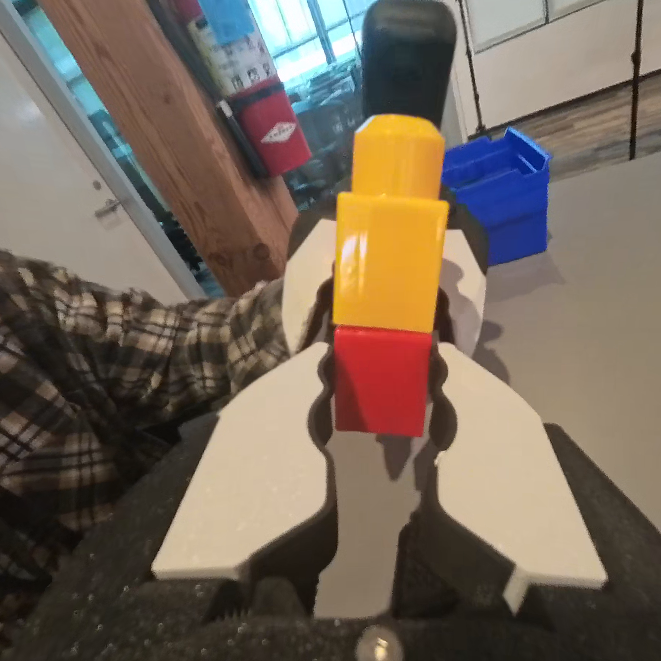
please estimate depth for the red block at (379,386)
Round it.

It's 13 cm away.

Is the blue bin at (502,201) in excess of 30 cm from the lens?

yes

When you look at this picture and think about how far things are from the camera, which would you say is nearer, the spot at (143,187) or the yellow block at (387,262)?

I'd say the yellow block at (387,262).

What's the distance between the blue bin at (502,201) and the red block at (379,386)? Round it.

The distance is about 38 cm.

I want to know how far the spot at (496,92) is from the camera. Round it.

About 431 cm from the camera.

